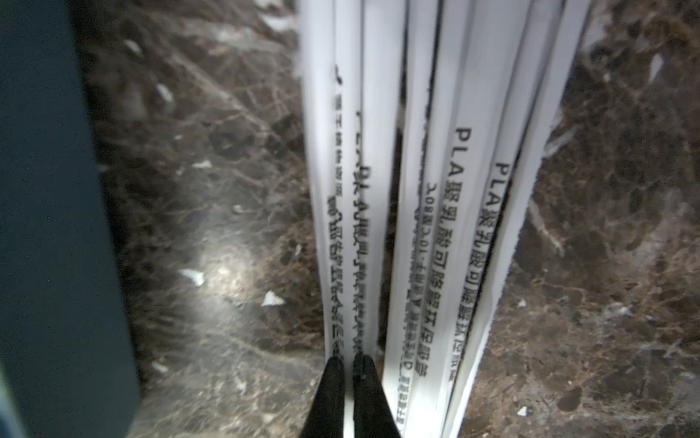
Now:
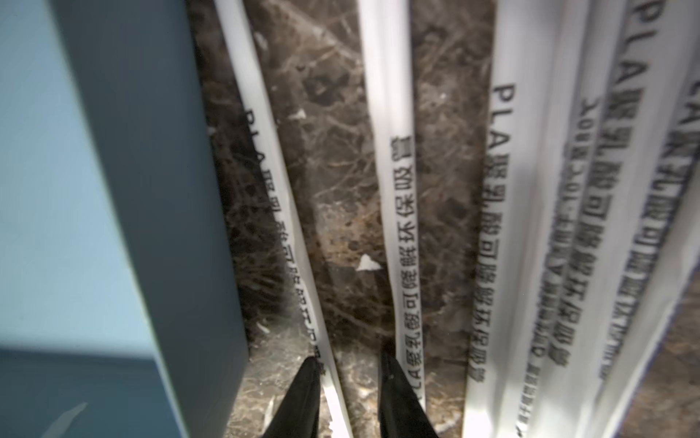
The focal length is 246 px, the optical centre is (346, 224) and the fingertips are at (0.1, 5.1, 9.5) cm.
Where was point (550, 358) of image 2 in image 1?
[415, 370]
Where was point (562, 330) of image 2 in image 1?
[422, 349]
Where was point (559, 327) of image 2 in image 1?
[420, 347]
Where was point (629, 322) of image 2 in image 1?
[466, 337]
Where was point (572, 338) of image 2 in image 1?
[428, 354]
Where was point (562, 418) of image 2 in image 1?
[427, 414]
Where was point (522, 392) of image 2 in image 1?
[398, 399]
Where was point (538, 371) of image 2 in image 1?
[408, 380]
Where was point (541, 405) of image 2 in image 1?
[411, 407]
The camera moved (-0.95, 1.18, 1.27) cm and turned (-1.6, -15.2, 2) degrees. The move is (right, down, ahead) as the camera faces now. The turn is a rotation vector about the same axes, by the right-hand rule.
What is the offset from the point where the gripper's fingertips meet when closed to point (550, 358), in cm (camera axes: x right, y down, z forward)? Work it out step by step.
In image 1: (415, 370)
Lens distortion: small
Without the rotation = (415, 370) rotated by (1.6, 15.2, -2) degrees = (497, 374)
Disparity in x = 497 - 550 = -53 px
Pixels from centre = 497 - 346 = 151 px
Depth = (focal length * move right - pixels from centre * move ahead) / disparity = (246 * (-0.95) - 151 * 1.27) / (-53) = (-233.7 - 191.77) / (-53) = -425.47 / (-53) = 8.0 cm
Right of the camera: about 6.7 cm
Down from the camera: about 4.1 cm
Offset = (right, down, depth) - fingertips = (6.7, 4.1, 8.0) - (0.1, 5.1, 9.5) = (6.6, -1.0, -1.5) cm
If I closed now, would that point be between the fingertips? no
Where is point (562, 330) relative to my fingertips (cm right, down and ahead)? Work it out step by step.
In image 1: (422, 349)
Lens distortion: small
Without the rotation = (422, 349) rotated by (1.6, 15.2, -2) degrees = (505, 352)
Disparity in x = 505 - 562 = -57 px
Pixels from centre = 505 - 346 = 159 px
Depth = (focal length * move right - pixels from centre * move ahead) / disparity = (246 * (-0.95) - 159 * 1.27) / (-57) = (-233.7 - 201.93) / (-57) = -435.63 / (-57) = 7.6 cm
Right of the camera: about 6.7 cm
Down from the camera: about 3.1 cm
Offset = (right, down, depth) - fingertips = (6.7, 3.1, 7.6) - (0.1, 5.1, 9.5) = (6.6, -2.0, -1.9) cm
If I closed now, would that point be between the fingertips? no
